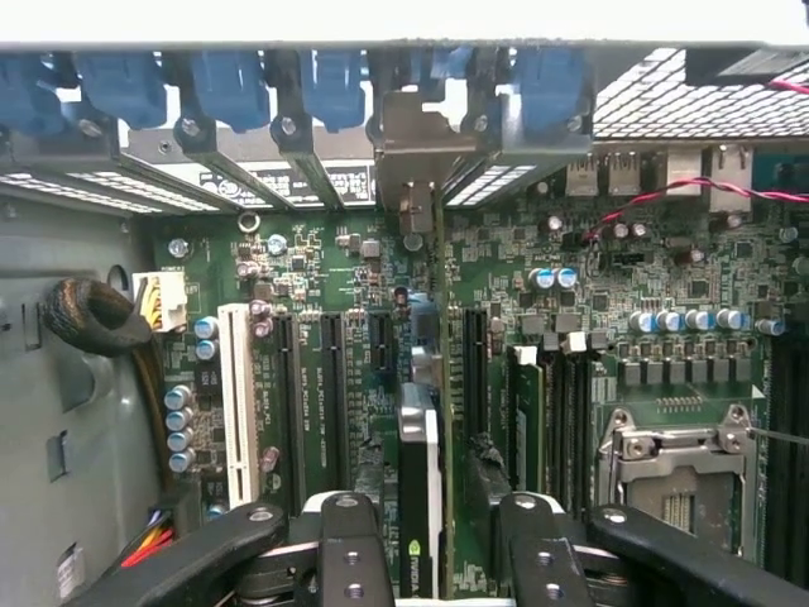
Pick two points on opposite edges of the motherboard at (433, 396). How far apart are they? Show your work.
True size ≈ 27.1 cm
Edges: (168, 421), (769, 366)
Size in the image = sqrt((769 - 168)^2 + (421 - 366)^2) = 604 px
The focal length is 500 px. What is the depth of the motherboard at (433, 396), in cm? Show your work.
Depth = focal length * true size / size in the image = 500 * 27.1 / 604 = 22.4 cm
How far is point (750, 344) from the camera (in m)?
0.23
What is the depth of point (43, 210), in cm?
15.2
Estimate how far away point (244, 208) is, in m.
0.20
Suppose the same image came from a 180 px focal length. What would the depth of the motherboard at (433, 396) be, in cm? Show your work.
Depth = focal length * true size / size in the image = 180 * 27.1 / 604 = 8.1 cm
